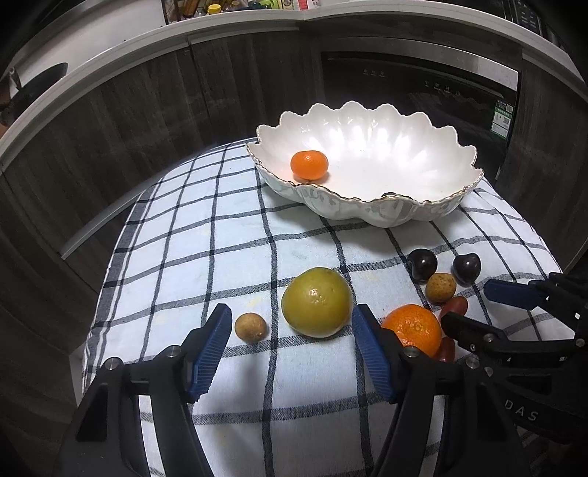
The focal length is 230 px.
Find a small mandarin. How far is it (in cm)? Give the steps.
Pixel: (309, 165)
Edge pixels: (290, 165), (328, 165)
Apparent size = 328 - 290 = 38 px
Physical size ~ 4.5 cm
Depth = focal length * physical size / apparent size = 230 * 4.5 / 38 = 27.2 cm
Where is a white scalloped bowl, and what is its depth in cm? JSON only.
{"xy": [368, 213], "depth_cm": 17.1}
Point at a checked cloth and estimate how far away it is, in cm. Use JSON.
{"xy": [221, 257], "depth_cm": 21.9}
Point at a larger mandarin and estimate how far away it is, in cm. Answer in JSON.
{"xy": [413, 330], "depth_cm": 11.5}
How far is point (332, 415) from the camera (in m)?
0.116
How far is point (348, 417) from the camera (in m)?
0.114
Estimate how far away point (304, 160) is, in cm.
25.1
